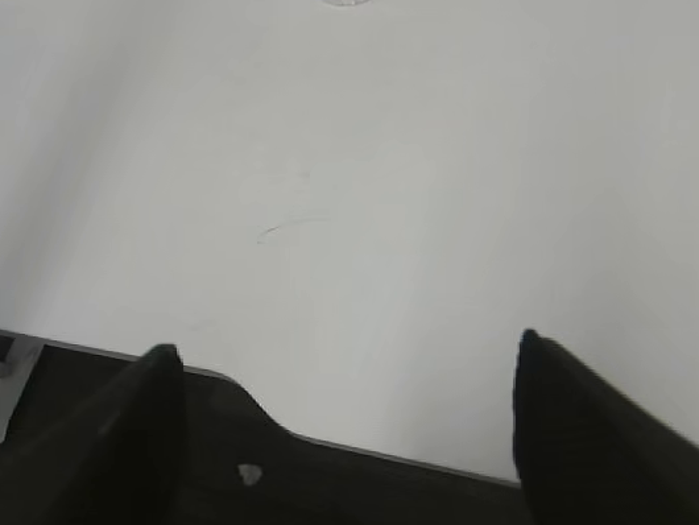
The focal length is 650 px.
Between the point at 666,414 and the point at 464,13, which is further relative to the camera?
the point at 464,13

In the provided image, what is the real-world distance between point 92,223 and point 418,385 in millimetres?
244

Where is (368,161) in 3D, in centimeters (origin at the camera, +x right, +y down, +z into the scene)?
(1.3, -6.8, 43.4)

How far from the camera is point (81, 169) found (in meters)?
0.46

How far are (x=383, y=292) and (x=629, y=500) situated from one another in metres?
0.31

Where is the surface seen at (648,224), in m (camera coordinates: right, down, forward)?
(0.179, -0.023, 0.389)

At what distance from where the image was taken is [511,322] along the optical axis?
14.66 inches

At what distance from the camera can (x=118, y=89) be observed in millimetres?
491

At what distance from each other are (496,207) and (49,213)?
0.30 m

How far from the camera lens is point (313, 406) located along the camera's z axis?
0.36m

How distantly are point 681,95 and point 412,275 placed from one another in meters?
0.22

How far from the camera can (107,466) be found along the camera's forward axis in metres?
0.08

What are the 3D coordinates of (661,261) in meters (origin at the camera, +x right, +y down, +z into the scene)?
(0.182, 0.000, 0.378)

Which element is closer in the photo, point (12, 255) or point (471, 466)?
point (471, 466)

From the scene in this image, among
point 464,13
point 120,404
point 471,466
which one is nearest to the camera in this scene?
point 120,404

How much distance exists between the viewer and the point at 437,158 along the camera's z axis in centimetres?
42.8

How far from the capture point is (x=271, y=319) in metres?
0.39

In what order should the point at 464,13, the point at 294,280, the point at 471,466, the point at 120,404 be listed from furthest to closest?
the point at 464,13
the point at 294,280
the point at 471,466
the point at 120,404

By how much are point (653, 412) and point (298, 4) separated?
382mm

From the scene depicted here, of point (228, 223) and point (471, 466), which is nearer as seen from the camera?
point (471, 466)

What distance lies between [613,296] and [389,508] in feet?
0.57

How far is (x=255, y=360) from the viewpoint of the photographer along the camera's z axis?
381 mm

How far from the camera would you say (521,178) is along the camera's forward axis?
0.41m
